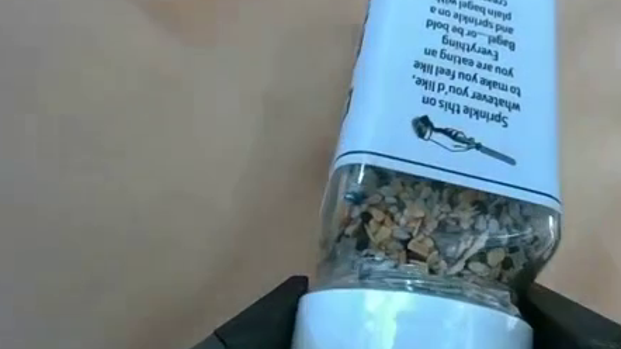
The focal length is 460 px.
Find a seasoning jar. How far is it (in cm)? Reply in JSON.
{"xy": [440, 228], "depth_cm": 7.5}
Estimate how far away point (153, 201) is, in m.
0.107
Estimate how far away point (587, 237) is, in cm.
18.8
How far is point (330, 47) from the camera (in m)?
0.137
